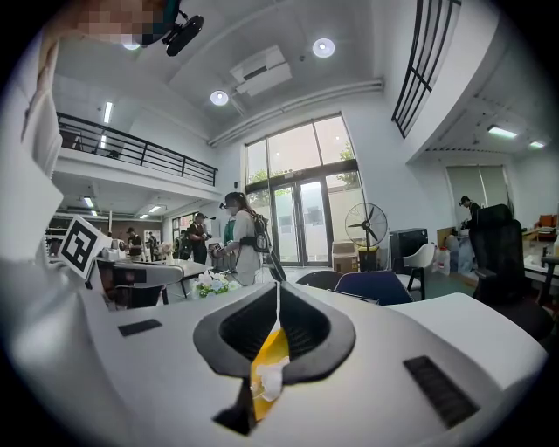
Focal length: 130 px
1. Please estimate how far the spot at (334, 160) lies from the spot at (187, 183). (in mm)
Straight line: 3671 mm.
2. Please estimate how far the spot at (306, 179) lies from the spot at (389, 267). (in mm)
Straight line: 2459 mm.
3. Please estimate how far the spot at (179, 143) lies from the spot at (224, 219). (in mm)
Straight line: 2545 mm.
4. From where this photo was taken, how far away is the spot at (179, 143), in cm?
Somewhere near 278.7 cm.
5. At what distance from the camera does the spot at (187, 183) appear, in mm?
2912 mm.
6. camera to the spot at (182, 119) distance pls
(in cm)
The depth is 267.8 cm.
